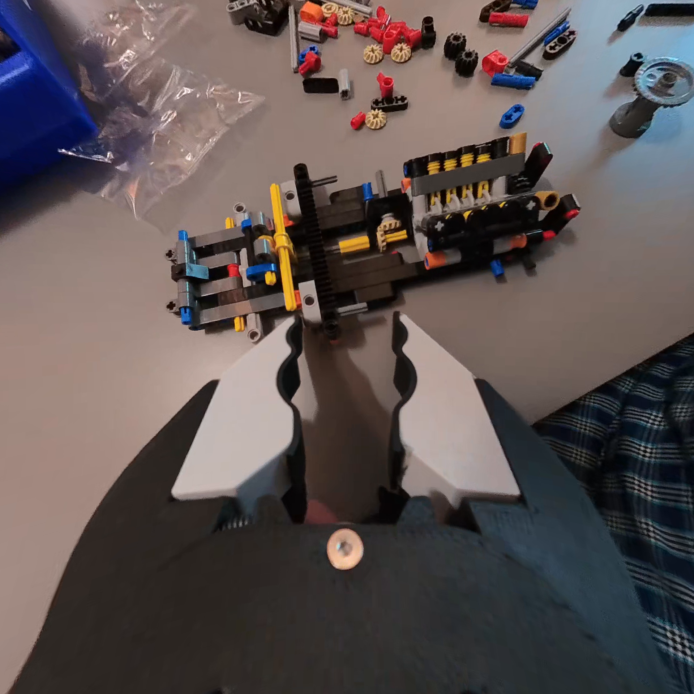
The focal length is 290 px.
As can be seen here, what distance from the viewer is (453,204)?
5.62 inches

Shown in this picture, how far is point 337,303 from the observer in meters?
0.155

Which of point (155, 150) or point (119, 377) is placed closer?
point (119, 377)

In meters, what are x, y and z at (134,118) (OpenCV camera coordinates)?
(-0.144, -0.155, 0.197)

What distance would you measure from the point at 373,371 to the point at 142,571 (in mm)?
116

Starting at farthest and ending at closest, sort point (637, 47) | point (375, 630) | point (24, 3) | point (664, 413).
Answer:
point (24, 3), point (637, 47), point (664, 413), point (375, 630)

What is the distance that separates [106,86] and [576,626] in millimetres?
340

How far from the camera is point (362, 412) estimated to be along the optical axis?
14.8 centimetres

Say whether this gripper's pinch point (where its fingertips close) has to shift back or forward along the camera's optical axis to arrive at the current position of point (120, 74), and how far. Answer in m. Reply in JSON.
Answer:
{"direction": "forward", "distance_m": 0.053}

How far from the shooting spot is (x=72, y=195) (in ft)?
0.628

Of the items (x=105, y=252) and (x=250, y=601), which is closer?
(x=250, y=601)

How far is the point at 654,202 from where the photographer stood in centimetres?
15.7

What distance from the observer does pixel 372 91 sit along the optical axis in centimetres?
18.8

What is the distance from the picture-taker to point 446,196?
0.477 ft

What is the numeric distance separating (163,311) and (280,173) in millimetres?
110

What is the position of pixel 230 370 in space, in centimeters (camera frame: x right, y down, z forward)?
(-3.8, 0.8, 9.6)

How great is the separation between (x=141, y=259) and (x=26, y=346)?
0.272ft

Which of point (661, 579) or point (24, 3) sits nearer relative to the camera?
point (661, 579)

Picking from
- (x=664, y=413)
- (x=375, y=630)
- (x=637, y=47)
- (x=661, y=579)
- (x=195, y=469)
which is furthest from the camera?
(x=637, y=47)

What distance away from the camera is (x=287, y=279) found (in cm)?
13.8

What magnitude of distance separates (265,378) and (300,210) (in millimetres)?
106

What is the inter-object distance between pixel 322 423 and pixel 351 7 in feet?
0.910

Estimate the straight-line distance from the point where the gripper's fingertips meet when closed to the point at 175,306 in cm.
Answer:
9.1

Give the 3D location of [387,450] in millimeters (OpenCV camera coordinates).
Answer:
(20, 51, 143)

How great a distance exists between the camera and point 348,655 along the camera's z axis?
0.127 ft

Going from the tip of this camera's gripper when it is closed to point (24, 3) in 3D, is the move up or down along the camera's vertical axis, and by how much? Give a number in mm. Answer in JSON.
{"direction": "up", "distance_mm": 222}

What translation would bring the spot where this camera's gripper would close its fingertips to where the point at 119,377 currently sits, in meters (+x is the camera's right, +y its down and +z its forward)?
(-0.127, 0.032, 0.011)
